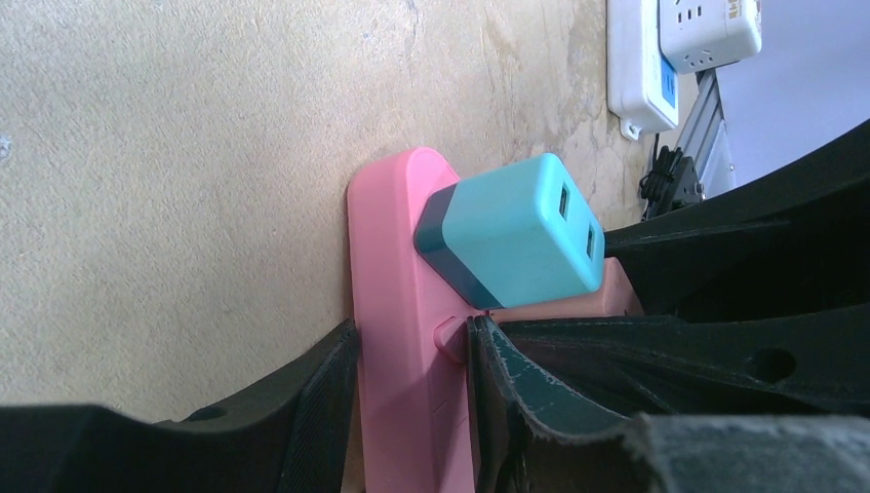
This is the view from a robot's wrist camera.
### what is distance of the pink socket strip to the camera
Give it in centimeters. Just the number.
13.9

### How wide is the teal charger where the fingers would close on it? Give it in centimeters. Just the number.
5.1

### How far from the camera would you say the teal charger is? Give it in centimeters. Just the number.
11.6

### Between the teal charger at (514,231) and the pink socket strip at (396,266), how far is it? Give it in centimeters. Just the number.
4.1

